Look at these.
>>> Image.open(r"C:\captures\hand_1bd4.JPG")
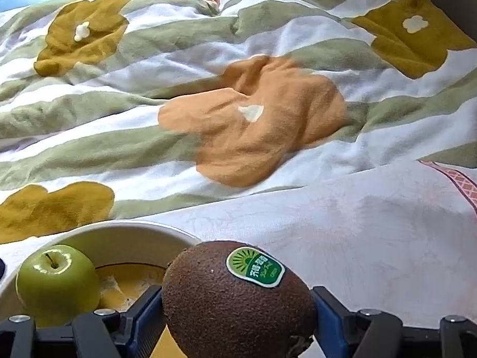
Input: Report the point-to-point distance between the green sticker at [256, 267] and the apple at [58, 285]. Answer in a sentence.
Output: A straight line from the green sticker at [256, 267] to the apple at [58, 285] would be 0.137 m long.
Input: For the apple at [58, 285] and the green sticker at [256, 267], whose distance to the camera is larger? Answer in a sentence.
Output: Out of the apple at [58, 285] and the green sticker at [256, 267], the one further from the camera is the apple.
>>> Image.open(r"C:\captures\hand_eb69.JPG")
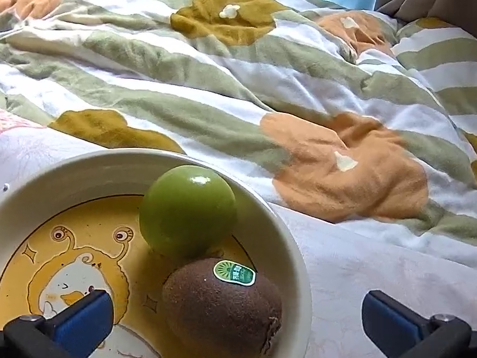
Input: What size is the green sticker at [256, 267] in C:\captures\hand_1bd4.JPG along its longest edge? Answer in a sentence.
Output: The estimate for the length of the green sticker at [256, 267] in C:\captures\hand_1bd4.JPG is 0.019 m.
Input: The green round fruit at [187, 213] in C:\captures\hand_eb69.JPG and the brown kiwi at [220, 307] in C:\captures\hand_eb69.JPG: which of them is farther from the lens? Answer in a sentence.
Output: When the green round fruit at [187, 213] in C:\captures\hand_eb69.JPG and the brown kiwi at [220, 307] in C:\captures\hand_eb69.JPG are compared by camera distance, the farther is the green round fruit.
